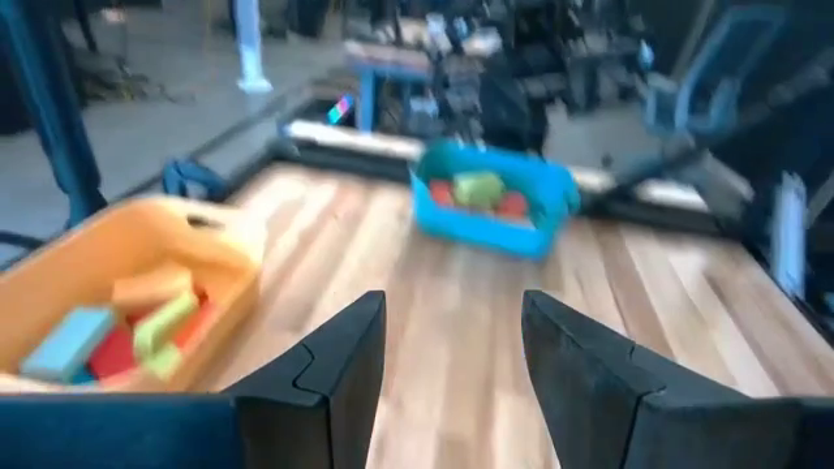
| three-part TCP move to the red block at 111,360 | left 25 cm / down 14 cm / forward 17 cm |
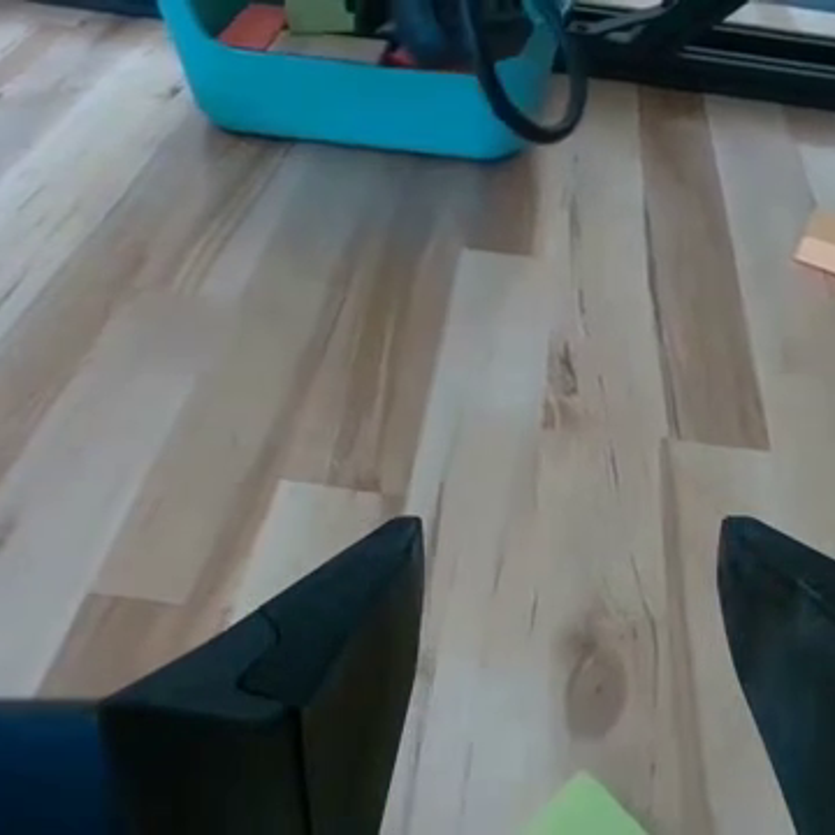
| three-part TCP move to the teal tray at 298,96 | left 12 cm / up 8 cm / forward 30 cm |
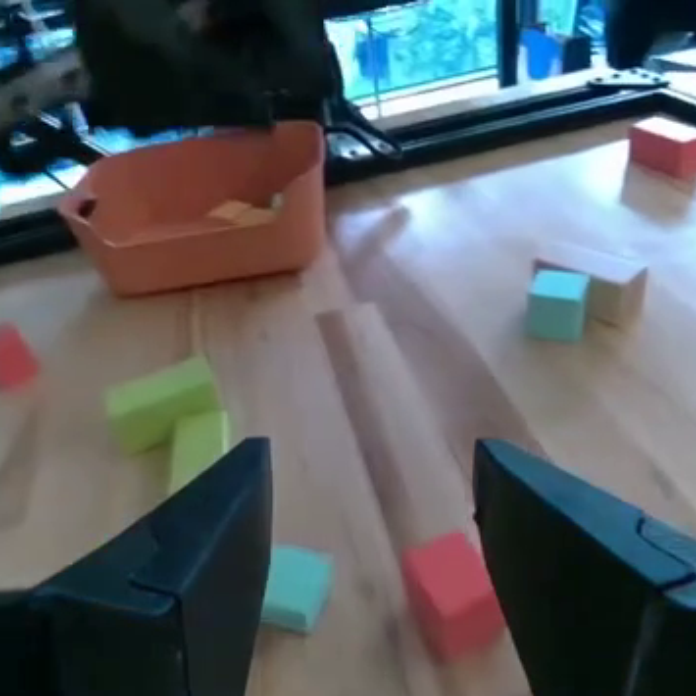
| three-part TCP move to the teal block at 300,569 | left 2 cm / down 12 cm / forward 12 cm |
